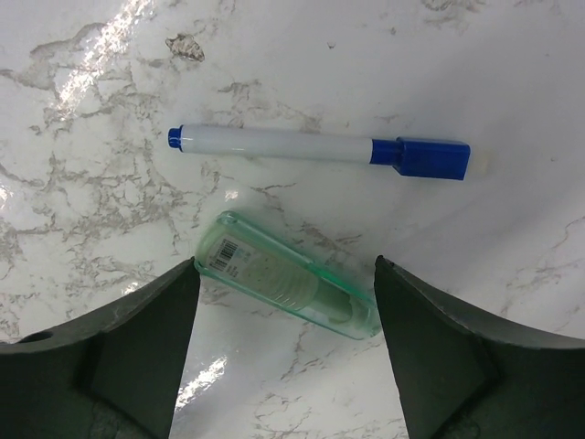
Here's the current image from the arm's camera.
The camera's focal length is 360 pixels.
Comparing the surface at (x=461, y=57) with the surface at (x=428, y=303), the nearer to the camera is the surface at (x=428, y=303).
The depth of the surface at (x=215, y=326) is 6.5 in.
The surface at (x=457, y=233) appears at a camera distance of 5.8 in.
